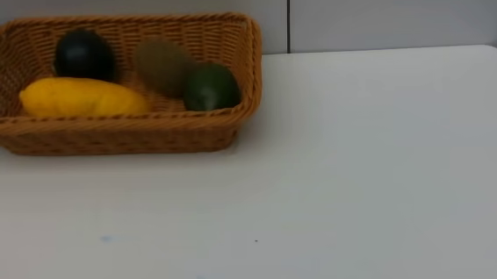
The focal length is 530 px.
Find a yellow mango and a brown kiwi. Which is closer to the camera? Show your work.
Yellow mango: at (49, 96), depth ≈ 48.3 cm
Brown kiwi: at (162, 63), depth ≈ 54.9 cm
Comparison: 48.3 < 54.9
Closer: yellow mango
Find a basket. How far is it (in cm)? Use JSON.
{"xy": [226, 39], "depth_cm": 60.3}
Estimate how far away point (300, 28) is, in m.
0.62
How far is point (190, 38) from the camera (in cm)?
60.7
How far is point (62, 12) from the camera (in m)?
0.61
